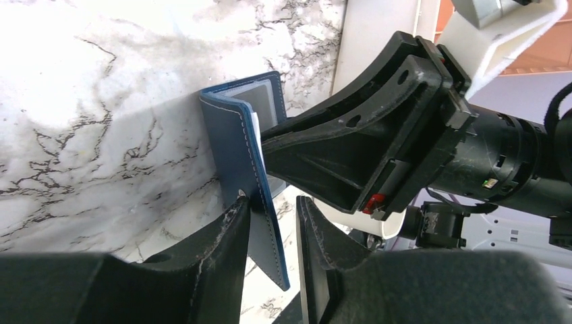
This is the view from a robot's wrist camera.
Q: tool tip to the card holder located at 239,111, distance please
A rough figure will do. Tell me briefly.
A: Looks like 5 centimeters.
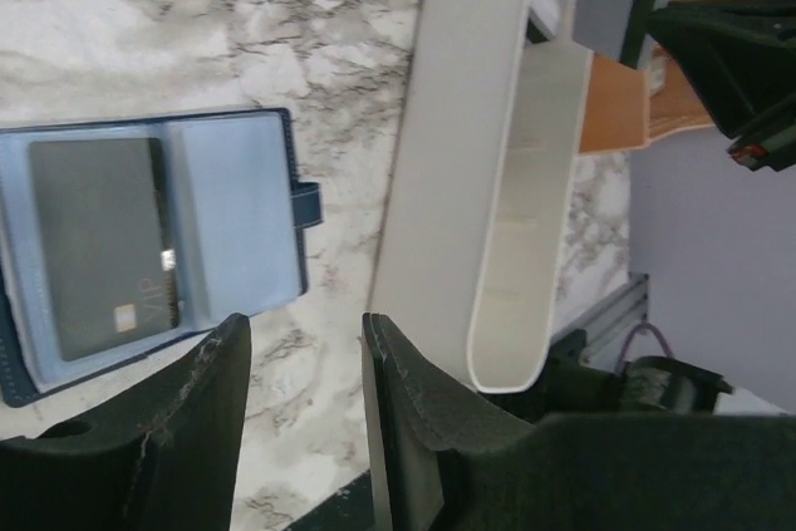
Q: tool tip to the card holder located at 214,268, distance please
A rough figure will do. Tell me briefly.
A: Looks like 12 centimeters.
